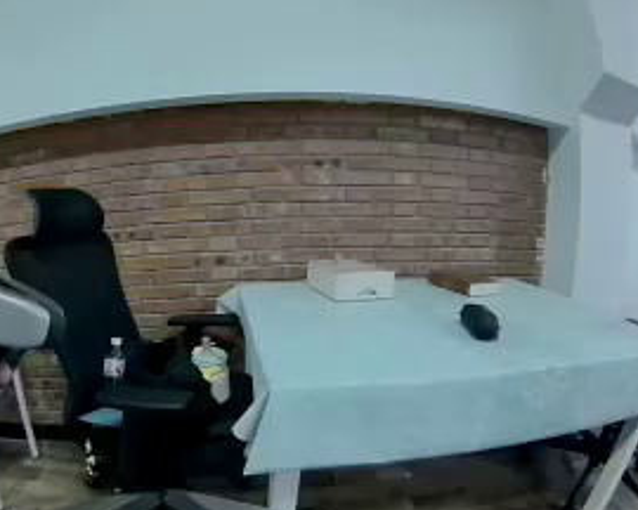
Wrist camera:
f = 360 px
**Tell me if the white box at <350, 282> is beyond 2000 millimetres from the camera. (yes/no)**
No

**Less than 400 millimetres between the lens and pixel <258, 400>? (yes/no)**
No

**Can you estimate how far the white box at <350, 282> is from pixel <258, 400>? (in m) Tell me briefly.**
Pixel <258, 400> and the white box at <350, 282> are 0.607 metres apart.

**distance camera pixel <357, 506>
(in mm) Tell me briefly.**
Pixel <357, 506> appears at a camera distance of 1165 millimetres.

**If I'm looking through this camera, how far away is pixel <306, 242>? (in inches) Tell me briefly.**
The depth of pixel <306, 242> is 55.9 inches.

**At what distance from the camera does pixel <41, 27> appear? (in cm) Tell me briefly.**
Pixel <41, 27> has a depth from the camera of 94.5 centimetres.

